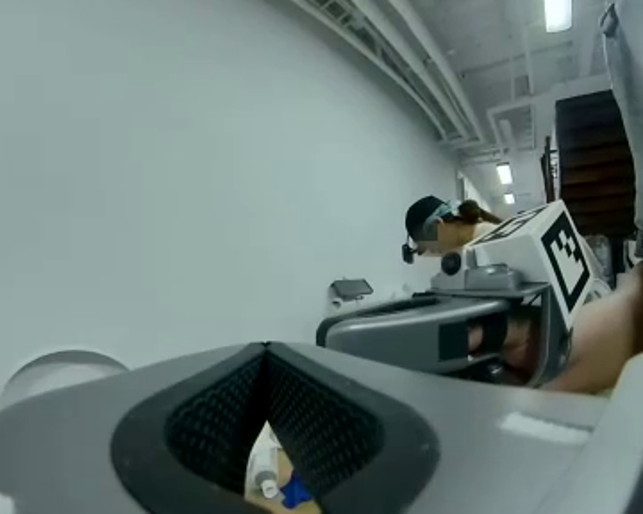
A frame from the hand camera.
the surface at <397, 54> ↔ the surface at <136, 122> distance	1.9 metres.
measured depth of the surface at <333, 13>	1.3 metres.
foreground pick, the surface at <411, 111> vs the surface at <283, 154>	The surface at <283, 154>.
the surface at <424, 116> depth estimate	2.7 metres.
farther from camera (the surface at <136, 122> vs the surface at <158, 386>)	The surface at <136, 122>.
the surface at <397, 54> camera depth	1.7 metres.
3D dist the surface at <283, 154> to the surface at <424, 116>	2.4 metres.
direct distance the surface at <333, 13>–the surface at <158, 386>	2.0 metres.
